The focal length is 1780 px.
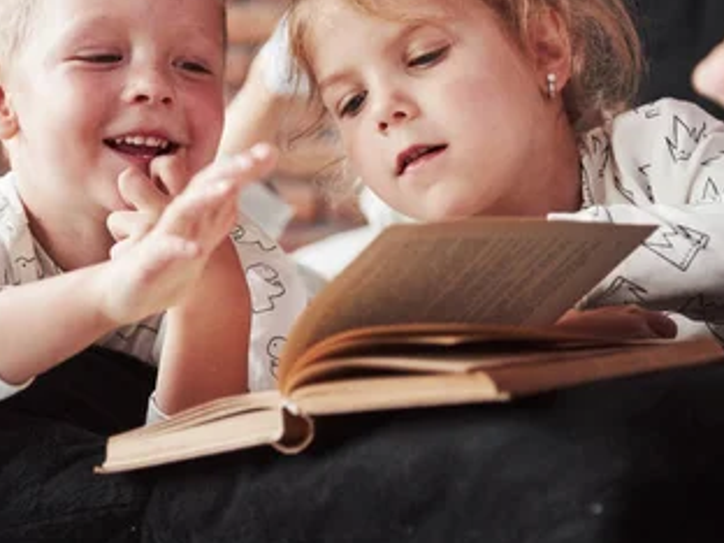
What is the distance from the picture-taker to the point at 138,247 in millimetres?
1103

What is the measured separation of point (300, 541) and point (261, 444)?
0.07 metres

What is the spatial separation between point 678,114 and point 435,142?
0.77 ft

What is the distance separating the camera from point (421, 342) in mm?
1031

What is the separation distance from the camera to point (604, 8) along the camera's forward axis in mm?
1665

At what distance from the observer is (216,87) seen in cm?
143

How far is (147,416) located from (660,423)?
1.58ft

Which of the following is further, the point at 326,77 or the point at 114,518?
the point at 326,77

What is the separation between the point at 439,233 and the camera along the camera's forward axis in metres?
1.02

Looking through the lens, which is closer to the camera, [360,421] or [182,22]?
[360,421]

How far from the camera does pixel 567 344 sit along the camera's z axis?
3.60 ft

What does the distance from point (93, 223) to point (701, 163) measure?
1.66ft

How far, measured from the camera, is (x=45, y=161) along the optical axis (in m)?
1.39

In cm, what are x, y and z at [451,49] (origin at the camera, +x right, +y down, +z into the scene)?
(7, -18, 147)

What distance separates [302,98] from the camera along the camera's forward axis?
1.88 m

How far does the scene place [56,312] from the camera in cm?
114

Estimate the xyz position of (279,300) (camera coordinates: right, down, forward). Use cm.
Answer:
(-7, 2, 151)

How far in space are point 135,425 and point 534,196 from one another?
1.33 ft

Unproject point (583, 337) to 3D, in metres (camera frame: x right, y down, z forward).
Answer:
(0.14, 0.04, 1.11)

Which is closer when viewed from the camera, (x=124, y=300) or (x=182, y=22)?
(x=124, y=300)

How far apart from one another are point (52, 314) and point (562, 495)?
365 millimetres
